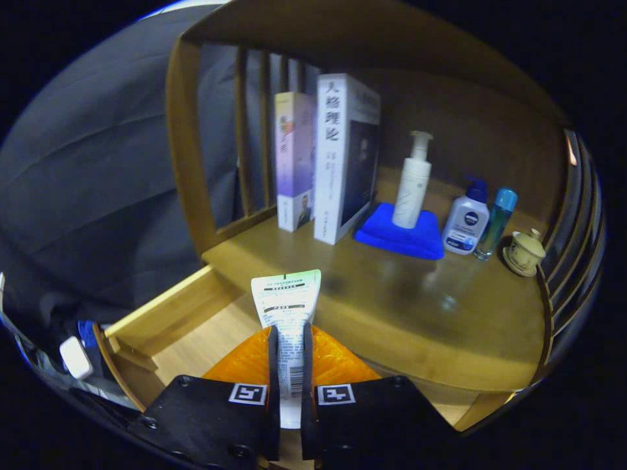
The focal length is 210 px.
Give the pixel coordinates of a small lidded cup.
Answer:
(525, 251)

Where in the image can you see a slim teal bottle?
(496, 222)

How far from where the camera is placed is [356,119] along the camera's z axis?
21.8 centimetres

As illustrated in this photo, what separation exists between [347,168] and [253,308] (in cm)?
26.8

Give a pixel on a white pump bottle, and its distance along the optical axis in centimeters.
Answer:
(413, 183), 28.3 centimeters

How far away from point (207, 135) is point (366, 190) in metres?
0.628

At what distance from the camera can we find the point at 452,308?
18.9 centimetres

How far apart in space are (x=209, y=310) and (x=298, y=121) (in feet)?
1.065

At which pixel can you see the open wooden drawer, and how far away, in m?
(169, 313), 0.210 m

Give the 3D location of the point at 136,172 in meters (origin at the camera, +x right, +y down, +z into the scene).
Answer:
(-0.583, -0.252, 0.501)

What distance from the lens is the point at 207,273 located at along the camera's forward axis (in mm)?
252

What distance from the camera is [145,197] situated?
1.838 ft

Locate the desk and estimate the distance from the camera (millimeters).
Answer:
[428,313], 187 millimeters

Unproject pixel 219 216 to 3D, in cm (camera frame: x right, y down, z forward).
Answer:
(-35.7, -8.5, 75.7)

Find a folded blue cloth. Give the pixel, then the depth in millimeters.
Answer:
[398, 236], 284 millimeters

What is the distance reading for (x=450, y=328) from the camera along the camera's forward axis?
16.7cm

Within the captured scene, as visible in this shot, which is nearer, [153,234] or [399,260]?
[399,260]

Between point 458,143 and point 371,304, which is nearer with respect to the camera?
point 371,304

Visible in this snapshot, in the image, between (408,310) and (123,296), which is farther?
(123,296)

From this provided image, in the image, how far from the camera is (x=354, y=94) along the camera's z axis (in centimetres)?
19.5

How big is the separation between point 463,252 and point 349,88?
302 mm

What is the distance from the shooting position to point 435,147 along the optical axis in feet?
1.035

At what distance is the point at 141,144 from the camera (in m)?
0.474
